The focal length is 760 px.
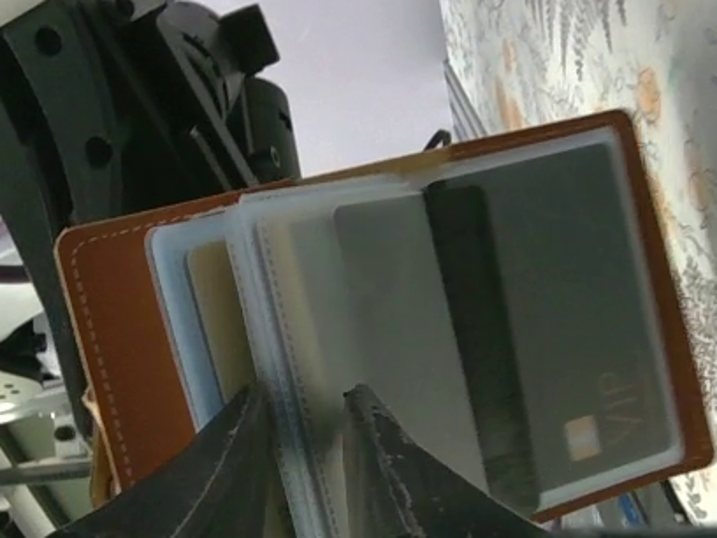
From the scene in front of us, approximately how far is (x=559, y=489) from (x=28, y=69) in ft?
0.58

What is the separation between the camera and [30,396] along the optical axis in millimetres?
502

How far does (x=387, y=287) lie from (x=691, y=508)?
7.31 inches

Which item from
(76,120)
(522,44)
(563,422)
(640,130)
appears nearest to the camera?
(563,422)

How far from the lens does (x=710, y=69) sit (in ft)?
0.64

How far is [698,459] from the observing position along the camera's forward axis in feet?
0.62

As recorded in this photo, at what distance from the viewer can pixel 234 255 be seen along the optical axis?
0.511 ft

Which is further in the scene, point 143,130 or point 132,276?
point 143,130

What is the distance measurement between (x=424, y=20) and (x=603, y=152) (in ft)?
2.00

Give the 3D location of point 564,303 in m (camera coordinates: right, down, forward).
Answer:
(0.049, 0.008, 0.184)

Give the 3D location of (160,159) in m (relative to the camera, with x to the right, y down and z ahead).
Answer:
(-0.060, -0.033, 0.227)

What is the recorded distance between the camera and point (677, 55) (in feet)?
0.69

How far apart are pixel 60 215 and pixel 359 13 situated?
0.59m

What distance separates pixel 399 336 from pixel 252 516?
2.61 inches

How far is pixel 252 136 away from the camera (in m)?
0.35

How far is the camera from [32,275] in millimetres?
210

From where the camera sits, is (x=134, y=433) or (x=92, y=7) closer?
(x=134, y=433)

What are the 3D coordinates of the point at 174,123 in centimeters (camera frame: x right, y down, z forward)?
(-5.7, -4.5, 23.4)

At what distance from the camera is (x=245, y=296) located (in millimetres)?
154

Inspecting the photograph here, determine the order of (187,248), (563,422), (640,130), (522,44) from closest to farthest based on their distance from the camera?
1. (187,248)
2. (563,422)
3. (640,130)
4. (522,44)

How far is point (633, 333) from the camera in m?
0.19
